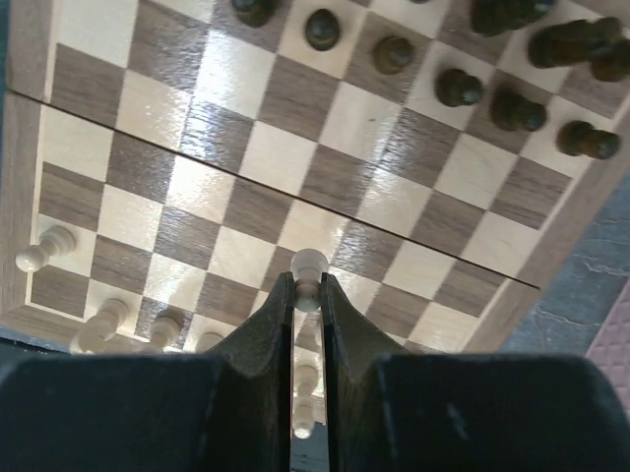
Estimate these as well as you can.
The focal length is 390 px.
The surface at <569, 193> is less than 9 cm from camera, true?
no

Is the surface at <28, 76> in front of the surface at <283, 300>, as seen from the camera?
no

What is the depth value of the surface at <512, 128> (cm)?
16.9

